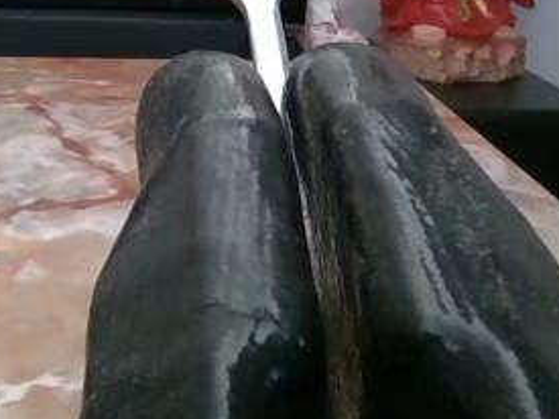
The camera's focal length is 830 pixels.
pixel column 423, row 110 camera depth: 0.083 metres
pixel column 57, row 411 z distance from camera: 0.357 metres
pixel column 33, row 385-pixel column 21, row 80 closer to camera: Pixel column 33, row 385
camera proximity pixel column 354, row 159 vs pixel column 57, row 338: Pixel column 354, row 159
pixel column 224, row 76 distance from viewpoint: 0.090 metres
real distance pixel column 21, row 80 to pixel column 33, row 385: 0.476 metres
